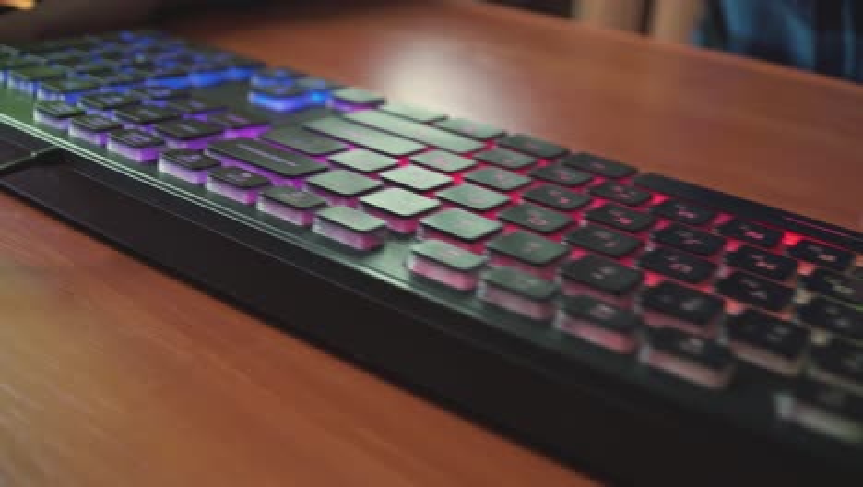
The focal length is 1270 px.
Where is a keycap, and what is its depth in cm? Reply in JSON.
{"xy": [415, 131], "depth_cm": 36.7}
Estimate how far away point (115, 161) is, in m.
0.340
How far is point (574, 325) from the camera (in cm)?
27.4
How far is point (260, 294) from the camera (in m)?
0.312
